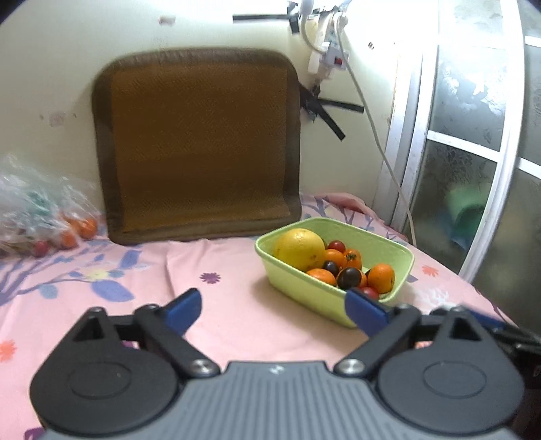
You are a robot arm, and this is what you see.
- point (x=277, y=285) z distance from camera: 12in
- closest to lens, point (x=224, y=126) or point (x=294, y=197): point (x=224, y=126)
- extra camera distance point (x=129, y=217) compared to point (x=312, y=234): 4in
